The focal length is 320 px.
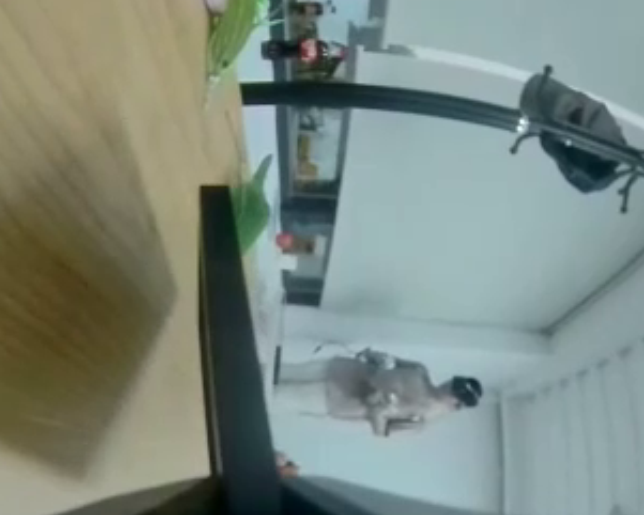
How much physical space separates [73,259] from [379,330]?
2326 millimetres

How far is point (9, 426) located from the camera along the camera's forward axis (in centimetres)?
5.7

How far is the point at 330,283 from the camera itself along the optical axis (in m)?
2.036

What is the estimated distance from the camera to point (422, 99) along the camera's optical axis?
644 millimetres

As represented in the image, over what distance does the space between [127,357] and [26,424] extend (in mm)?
68

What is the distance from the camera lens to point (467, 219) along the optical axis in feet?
5.170

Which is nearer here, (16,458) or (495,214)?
(16,458)

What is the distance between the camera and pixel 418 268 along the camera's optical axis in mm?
1897

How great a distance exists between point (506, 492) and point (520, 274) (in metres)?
2.157

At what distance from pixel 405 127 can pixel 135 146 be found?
1.234 m

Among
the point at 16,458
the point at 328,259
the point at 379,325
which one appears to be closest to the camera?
the point at 16,458

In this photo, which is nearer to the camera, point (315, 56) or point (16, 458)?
point (16, 458)

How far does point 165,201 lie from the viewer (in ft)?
0.581

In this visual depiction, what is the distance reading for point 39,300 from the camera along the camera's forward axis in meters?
0.076

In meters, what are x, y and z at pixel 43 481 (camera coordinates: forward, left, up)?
(0.066, 0.092, -0.075)

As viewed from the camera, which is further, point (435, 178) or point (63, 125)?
point (435, 178)

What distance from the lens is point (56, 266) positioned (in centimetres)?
8.5

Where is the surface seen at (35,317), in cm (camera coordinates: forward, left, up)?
(7.4, 8.9, -1.6)

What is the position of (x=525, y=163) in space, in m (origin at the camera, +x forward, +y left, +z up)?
(1.307, -0.849, 0.406)

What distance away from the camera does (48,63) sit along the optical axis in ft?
0.247

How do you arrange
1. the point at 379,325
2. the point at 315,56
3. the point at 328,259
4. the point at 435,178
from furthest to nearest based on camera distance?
the point at 379,325 > the point at 328,259 > the point at 435,178 > the point at 315,56

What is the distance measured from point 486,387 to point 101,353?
11.791 feet
